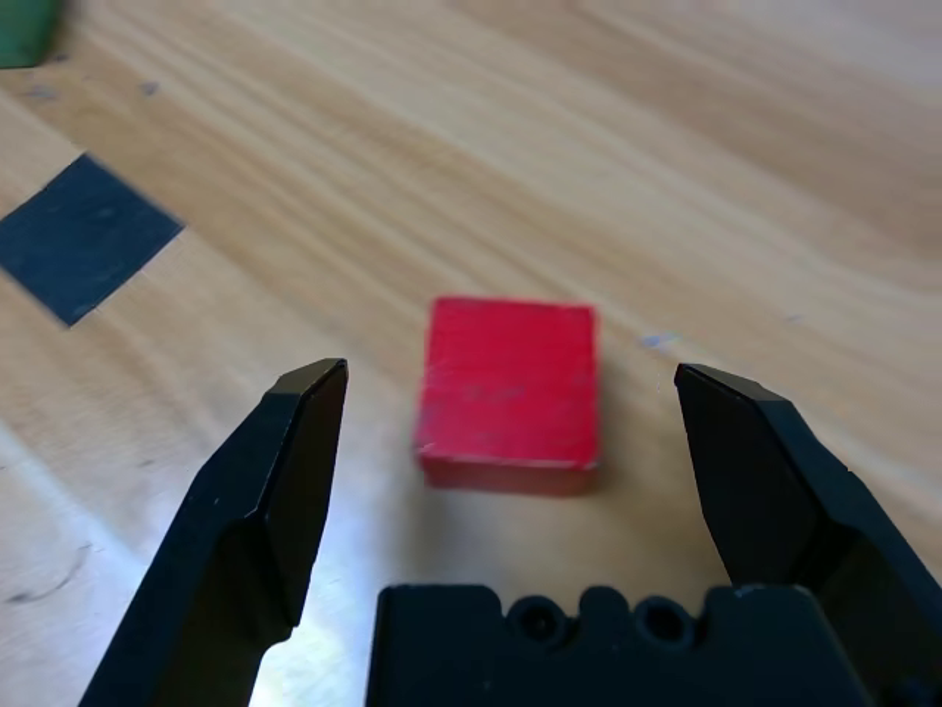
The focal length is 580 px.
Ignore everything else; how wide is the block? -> Around 1.5 inches.
